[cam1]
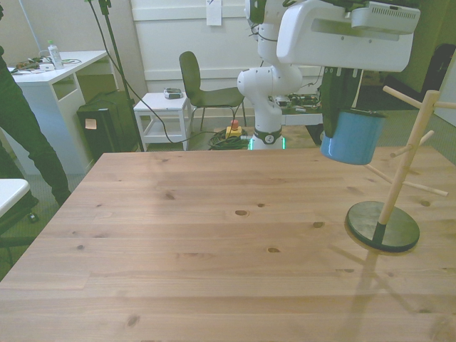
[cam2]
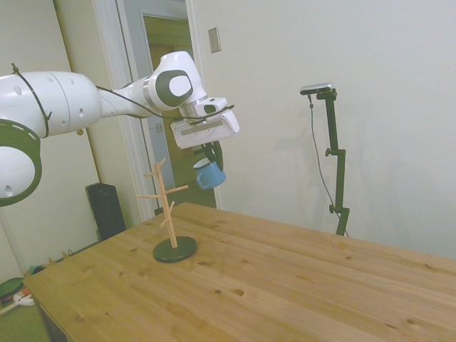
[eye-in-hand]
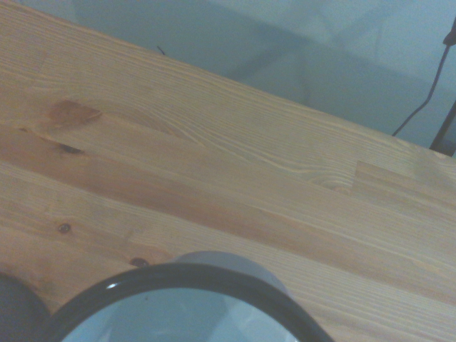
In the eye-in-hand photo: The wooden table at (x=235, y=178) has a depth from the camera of 45.7 centimeters.
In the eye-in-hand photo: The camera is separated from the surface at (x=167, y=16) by 92.0 centimeters.
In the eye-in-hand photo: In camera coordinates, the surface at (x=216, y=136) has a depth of 46.6 centimeters.
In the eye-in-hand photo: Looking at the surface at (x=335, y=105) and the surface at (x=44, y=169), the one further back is the surface at (x=335, y=105).
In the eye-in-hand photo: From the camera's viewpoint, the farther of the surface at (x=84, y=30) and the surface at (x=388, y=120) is the surface at (x=388, y=120).
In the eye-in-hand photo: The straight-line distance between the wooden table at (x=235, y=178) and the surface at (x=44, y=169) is 19.1 centimeters.
